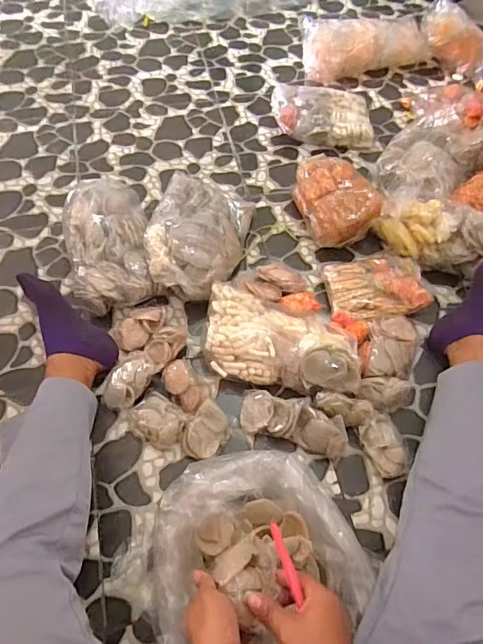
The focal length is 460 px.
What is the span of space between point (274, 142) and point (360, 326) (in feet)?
1.979

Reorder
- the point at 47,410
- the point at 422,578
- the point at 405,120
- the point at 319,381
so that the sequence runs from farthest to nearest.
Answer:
1. the point at 405,120
2. the point at 319,381
3. the point at 47,410
4. the point at 422,578

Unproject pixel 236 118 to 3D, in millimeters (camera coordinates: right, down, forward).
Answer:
(-14, -558, 1252)

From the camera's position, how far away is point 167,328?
86.3 centimetres

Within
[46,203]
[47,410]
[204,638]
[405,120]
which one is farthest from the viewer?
[405,120]

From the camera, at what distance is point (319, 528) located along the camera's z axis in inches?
25.10

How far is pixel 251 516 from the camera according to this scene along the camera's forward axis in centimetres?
66.3

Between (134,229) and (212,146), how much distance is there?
0.405 meters

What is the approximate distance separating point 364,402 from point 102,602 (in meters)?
0.510

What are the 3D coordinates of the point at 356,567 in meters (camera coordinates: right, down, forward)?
(0.153, 0.327, 0.607)

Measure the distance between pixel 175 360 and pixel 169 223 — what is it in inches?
11.04

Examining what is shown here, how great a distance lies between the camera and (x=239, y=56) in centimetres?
140.3

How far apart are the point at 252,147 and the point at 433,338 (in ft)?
2.183

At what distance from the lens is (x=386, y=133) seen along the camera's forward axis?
1.227m

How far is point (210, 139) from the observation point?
3.971 ft

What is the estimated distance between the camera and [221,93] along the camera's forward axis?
4.282 ft

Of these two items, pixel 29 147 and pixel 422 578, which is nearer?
pixel 422 578

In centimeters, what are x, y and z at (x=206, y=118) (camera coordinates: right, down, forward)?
(-9.5, -55.8, 124.9)

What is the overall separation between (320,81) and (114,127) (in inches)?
23.88

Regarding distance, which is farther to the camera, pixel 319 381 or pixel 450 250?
pixel 450 250

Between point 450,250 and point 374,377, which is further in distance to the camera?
point 450,250

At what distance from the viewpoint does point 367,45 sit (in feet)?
4.215

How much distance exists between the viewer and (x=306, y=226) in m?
1.051
